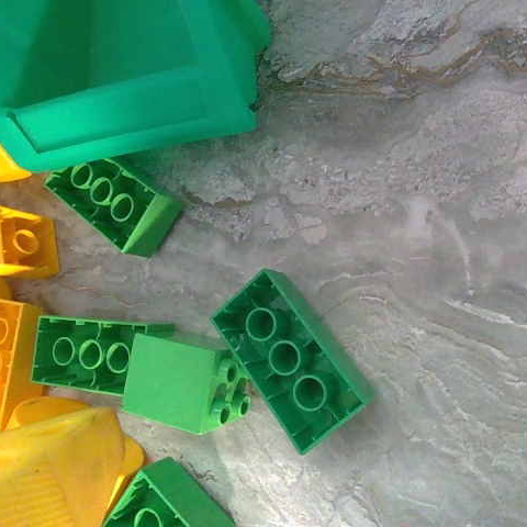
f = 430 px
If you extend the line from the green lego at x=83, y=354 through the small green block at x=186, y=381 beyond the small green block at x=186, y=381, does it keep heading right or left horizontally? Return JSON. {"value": "right"}
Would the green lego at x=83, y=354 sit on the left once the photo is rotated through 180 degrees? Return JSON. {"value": "no"}
